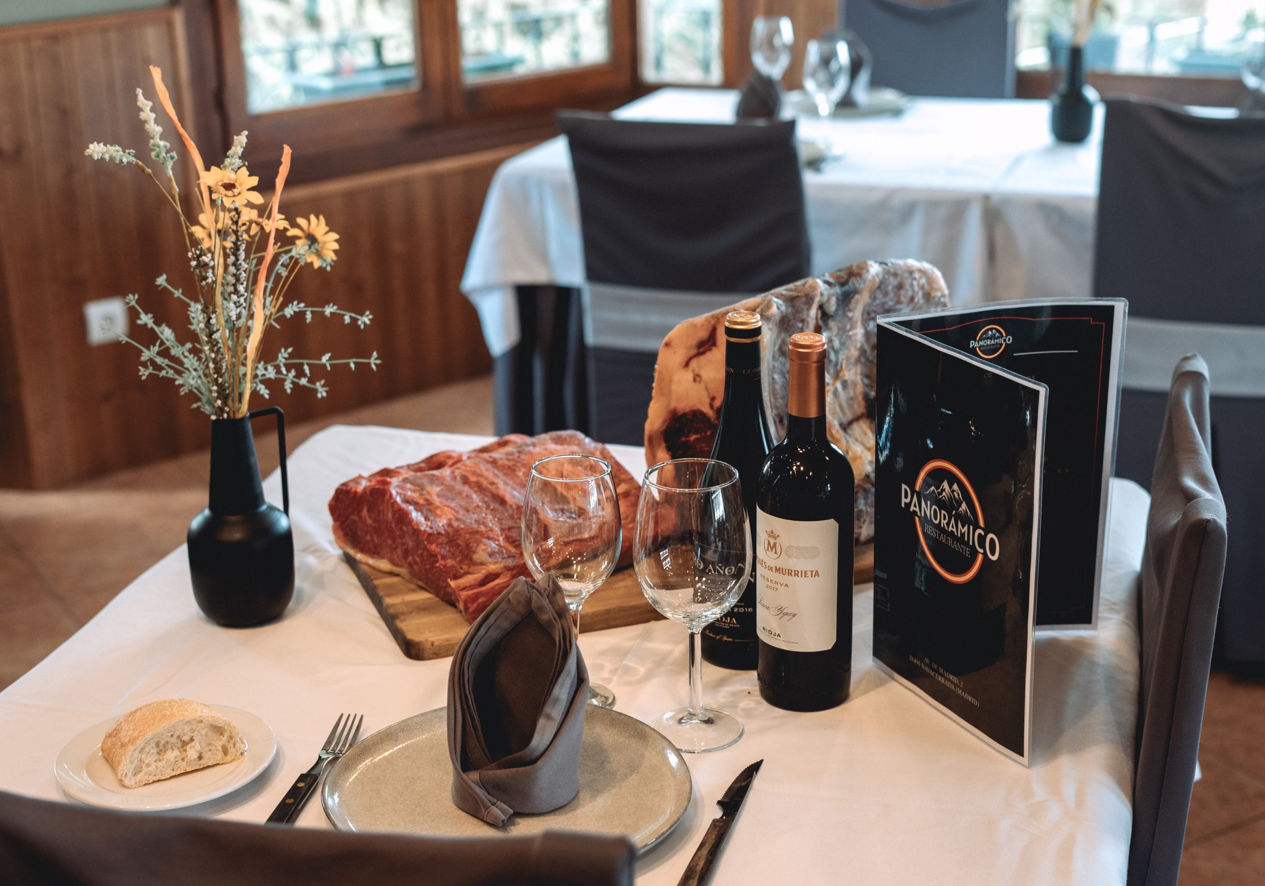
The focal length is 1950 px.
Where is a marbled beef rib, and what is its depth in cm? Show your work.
Pixel: (461, 517)
Opposite edges: (339, 542), (635, 481)
Size in pixels = √((635 − 339)² + (542 − 481)²) = 302 px
Physical size ≈ 28.9 cm
Distance from the camera = focal length × physical size / size in pixels = 1950 × 28.9 / 302 = 186.6 cm
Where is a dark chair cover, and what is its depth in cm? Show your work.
Pixel: (674, 238)
Opposite edges: (591, 431), (733, 124)
Size in pixels = √((733 − 591)² + (431 − 124)²) = 338 px
Physical size ≈ 52.8 cm
Distance from the camera = focal length × physical size / size in pixels = 1950 × 52.8 / 338 = 304.6 cm
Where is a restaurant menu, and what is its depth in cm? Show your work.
Pixel: (988, 497)
Opposite edges: (961, 722), (1015, 304)
Size in pixels = √((1015 − 961)² + (722 − 304)²) = 421 px
Physical size ≈ 34.5 cm
Distance from the camera = focal length × physical size / size in pixels = 1950 × 34.5 / 421 = 159.8 cm
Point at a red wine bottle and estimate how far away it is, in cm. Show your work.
Pixel: (806, 551)
Opposite edges: (803, 708), (806, 333)
Size in pixels = √((806 − 803)² + (708 − 333)²) = 375 px
Physical size ≈ 30.0 cm
Distance from the camera = focal length × physical size / size in pixels = 1950 × 30.0 / 375 = 156.0 cm
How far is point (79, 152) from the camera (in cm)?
377.7
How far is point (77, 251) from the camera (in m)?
3.805
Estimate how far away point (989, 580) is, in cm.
154.4
